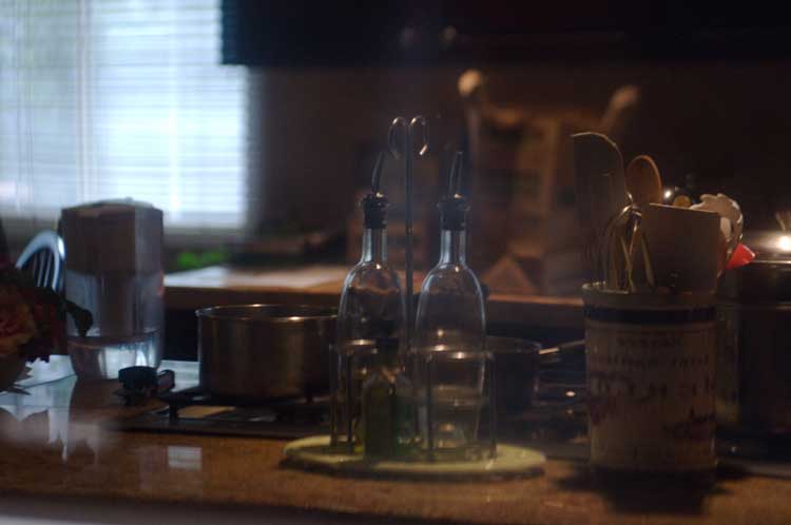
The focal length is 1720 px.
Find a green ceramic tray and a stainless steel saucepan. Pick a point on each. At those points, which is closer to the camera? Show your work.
Green ceramic tray: at (413, 469), depth ≈ 163.2 cm
Stainless steel saucepan: at (265, 350), depth ≈ 183.2 cm
Compare the depths: 163.2 < 183.2
Closer: green ceramic tray
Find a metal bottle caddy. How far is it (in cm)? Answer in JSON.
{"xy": [428, 362], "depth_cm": 164.8}
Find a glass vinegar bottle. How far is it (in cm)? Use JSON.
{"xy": [451, 333], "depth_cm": 174.6}
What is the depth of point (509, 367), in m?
1.810
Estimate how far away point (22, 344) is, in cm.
201.0
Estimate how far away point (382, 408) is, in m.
1.673
